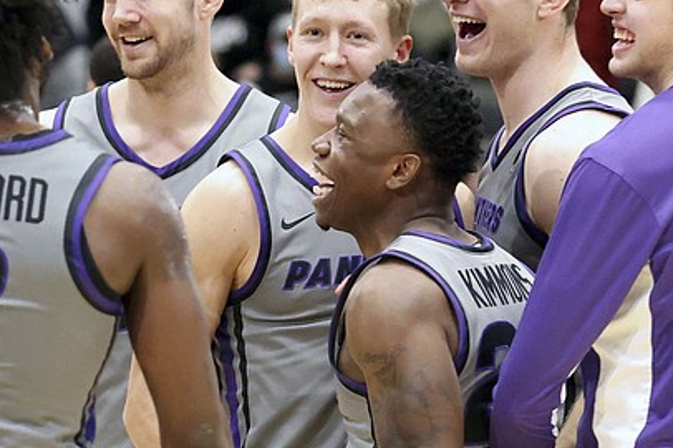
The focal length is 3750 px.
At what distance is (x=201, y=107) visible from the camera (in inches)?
405

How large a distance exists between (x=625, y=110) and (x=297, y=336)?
3.17 ft

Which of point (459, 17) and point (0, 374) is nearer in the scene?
point (0, 374)

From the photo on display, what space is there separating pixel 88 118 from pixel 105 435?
1.07 metres

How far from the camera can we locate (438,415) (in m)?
7.20

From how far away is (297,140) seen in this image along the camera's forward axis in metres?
9.23

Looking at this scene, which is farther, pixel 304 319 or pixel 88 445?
pixel 304 319

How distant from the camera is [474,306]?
7.46 metres

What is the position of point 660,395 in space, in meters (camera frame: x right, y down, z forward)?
(0.62, 0.33, 7.15)

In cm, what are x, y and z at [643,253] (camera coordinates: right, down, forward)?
(58, 6, 712)

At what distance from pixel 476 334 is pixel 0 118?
46.0 inches

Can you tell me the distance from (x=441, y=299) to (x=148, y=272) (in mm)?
873

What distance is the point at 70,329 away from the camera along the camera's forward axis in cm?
667

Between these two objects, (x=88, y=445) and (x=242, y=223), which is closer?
(x=88, y=445)

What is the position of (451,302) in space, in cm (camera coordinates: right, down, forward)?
(23, 16, 740)

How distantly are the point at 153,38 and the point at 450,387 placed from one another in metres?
3.30

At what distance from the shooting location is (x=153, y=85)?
33.9 feet

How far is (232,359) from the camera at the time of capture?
9094 millimetres

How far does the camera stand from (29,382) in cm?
667

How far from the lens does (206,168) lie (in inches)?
393

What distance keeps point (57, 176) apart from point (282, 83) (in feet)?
48.1
